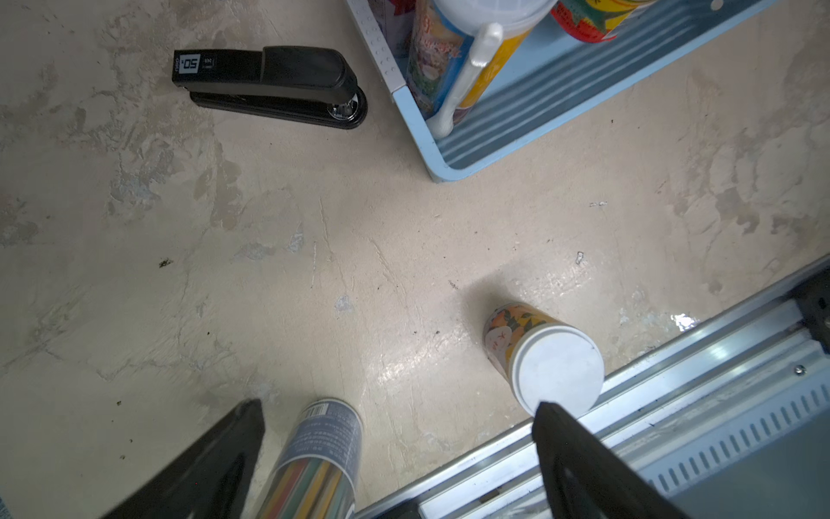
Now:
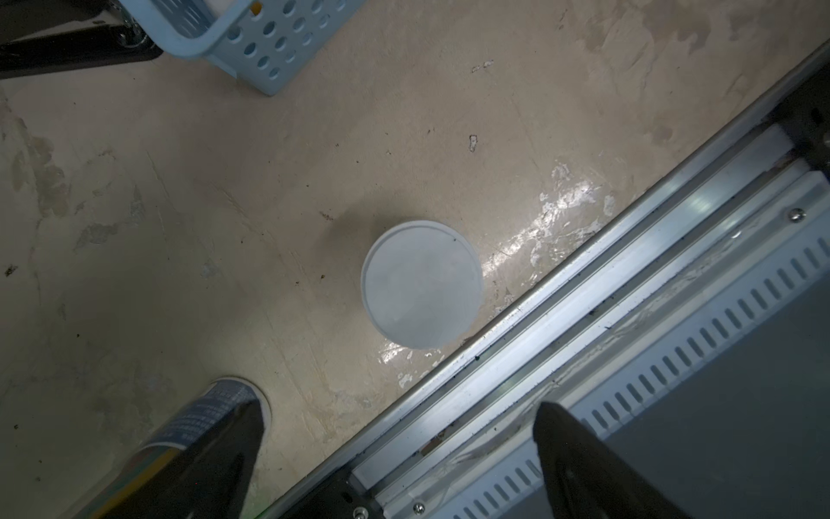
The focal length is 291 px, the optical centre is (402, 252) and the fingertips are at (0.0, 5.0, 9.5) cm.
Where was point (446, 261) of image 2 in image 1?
[583, 362]
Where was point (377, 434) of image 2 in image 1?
[447, 475]
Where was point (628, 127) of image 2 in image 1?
[693, 275]
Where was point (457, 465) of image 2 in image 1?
[511, 516]
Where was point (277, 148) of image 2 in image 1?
[428, 223]
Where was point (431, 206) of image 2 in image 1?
[537, 297]
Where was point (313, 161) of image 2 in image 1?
[454, 240]
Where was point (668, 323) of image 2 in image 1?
[698, 431]
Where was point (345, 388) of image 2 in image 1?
[432, 430]
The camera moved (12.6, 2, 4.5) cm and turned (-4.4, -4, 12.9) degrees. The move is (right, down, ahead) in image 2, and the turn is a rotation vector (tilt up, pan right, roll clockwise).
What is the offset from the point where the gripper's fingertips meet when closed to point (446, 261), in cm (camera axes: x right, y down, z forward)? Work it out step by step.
In image 1: (583, 362)
Lens distortion: small
Without the rotation = (583, 362) rotated by (4.4, 4, -12.9) degrees = (627, 296)
Parallax in x = 627 - 446 = 181 px
Pixels from centre = 627 - 402 = 225 px
Depth = (focal length * move right - pixels from centre * move ahead) / parallax = (291 * 12.6 - 225 * 4.5) / 181 = (3666.6 - 1012.5) / 181 = 2654.1 / 181 = 14.7 cm
Right of the camera = (x - centre x) * depth / focal length = (446 - 402) * 14.7 / 291 = 2.2 cm
Down from the camera = (y - centre y) * depth / focal length = (261 - 252) * 14.7 / 291 = 0.5 cm
Offset = (right, down, depth) - fingertips = (2.2, 0.5, 14.7) - (0.0, 5.0, 9.5) = (2.2, -4.5, 5.2) cm
Between the fingers? no
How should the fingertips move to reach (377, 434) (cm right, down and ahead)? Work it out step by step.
In image 1: (447, 475)
Lens distortion: small
Without the rotation = (447, 475) rotated by (4.4, 4, -12.9) degrees = (510, 428)
Parallax in x = 510 - 377 = 133 px
Pixels from centre = 510 - 402 = 108 px
Depth = (focal length * move right - pixels from centre * move ahead) / parallax = (291 * 12.6 - 108 * 4.5) / 133 = (3666.6 - 486) / 133 = 3180.6 / 133 = 23.9 cm
Right of the camera ~ -2.1 cm
Down from the camera ~ 14.0 cm
Offset = (right, down, depth) - fingertips = (-2.1, 14.0, 23.9) - (0.0, 5.0, 9.5) = (-2.1, 9.0, 14.4) cm
Between the fingers? no
